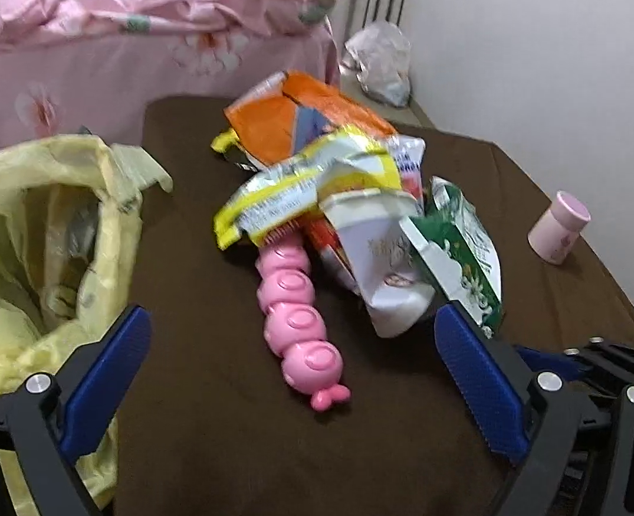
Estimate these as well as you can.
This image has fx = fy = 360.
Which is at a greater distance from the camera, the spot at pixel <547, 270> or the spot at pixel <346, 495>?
the spot at pixel <547, 270>
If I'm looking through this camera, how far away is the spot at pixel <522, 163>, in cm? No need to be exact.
about 103 cm
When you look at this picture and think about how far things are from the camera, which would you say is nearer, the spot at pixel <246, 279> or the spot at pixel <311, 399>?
the spot at pixel <311, 399>
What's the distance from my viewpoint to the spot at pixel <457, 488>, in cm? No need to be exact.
about 16 cm
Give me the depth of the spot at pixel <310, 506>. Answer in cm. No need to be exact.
about 14 cm
